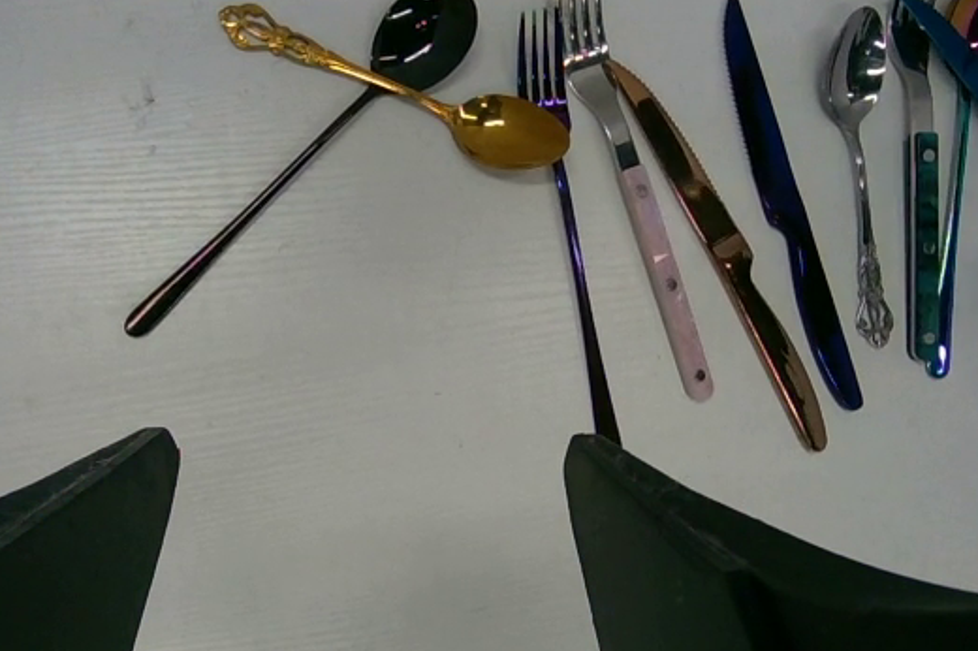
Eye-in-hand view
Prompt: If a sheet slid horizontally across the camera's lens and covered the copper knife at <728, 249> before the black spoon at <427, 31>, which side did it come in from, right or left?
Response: right

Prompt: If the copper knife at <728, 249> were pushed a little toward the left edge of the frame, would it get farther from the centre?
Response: no

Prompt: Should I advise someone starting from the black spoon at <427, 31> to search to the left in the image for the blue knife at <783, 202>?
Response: no

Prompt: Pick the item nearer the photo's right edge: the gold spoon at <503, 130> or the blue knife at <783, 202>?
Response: the blue knife

